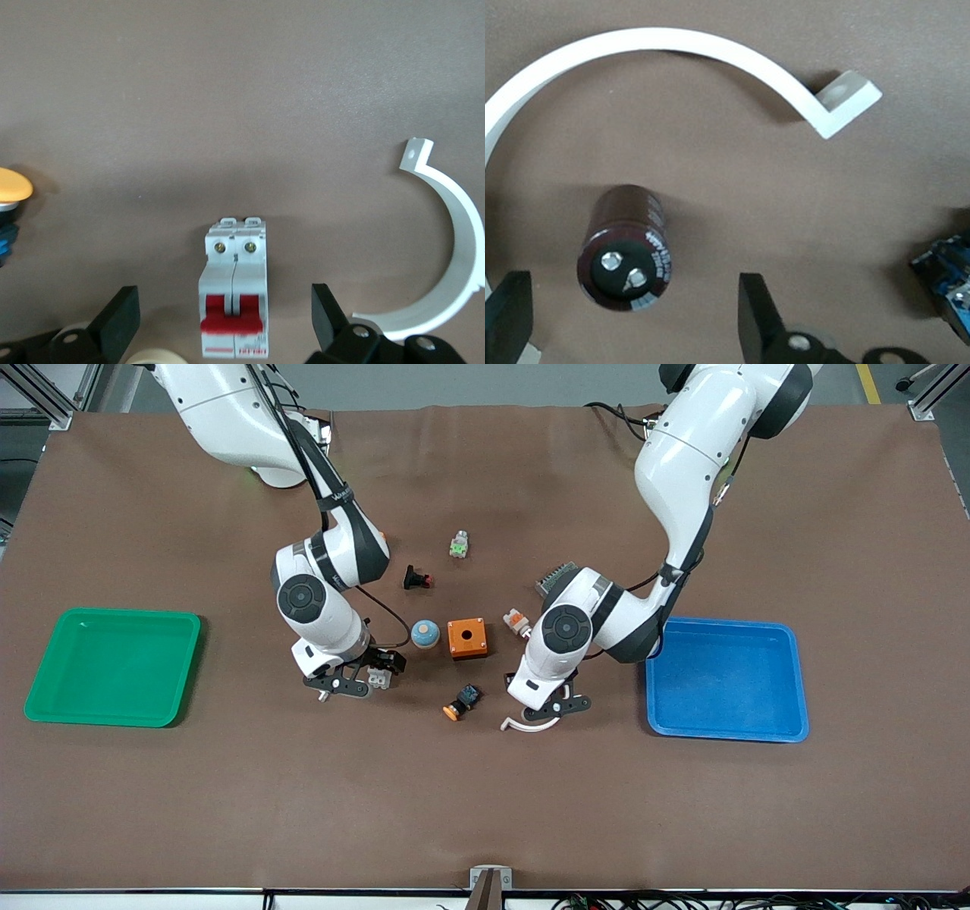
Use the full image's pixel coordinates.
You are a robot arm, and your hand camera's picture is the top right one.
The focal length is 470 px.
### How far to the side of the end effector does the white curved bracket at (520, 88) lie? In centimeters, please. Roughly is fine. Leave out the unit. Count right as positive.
-4

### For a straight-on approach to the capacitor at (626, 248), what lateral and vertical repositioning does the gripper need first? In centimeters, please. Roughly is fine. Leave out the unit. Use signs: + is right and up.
0, 3

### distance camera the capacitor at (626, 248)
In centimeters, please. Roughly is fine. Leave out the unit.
15

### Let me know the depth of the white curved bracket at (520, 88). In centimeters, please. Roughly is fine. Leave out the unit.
16

